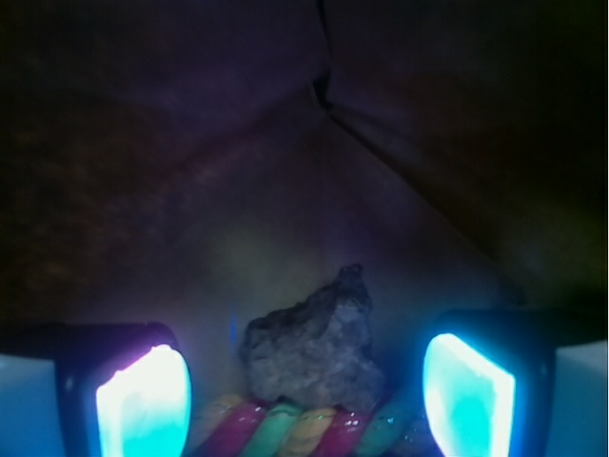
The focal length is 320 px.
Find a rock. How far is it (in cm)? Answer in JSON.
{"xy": [305, 352], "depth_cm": 7.4}
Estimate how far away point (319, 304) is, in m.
0.08
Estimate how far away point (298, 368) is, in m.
0.07
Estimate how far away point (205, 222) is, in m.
0.11
